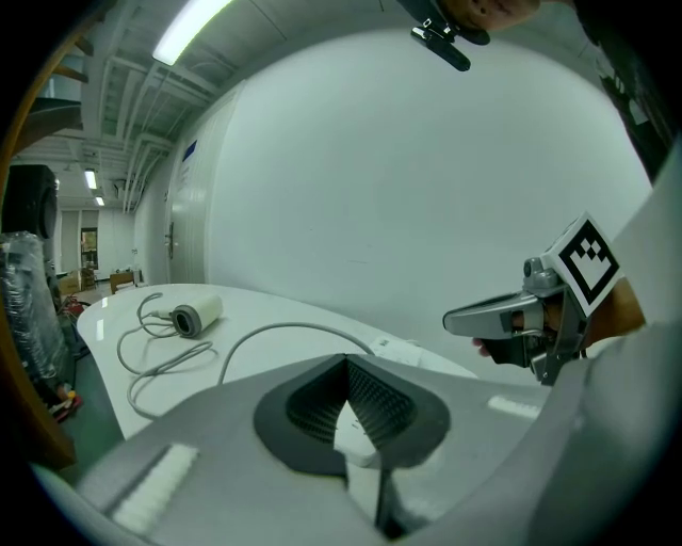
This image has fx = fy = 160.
Where in the image do you see the hair dryer, and how far from the camera (in cm)? Return JSON.
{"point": [196, 315], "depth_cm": 24.1}
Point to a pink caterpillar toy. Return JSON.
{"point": null}
Say which is nearer to the lens: the surface at (214, 185) or the surface at (379, 247). Return JSON.
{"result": "surface at (379, 247)"}
Which has the larger depth value, the surface at (298, 293) or the surface at (264, 311)? Return JSON.
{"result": "surface at (298, 293)"}
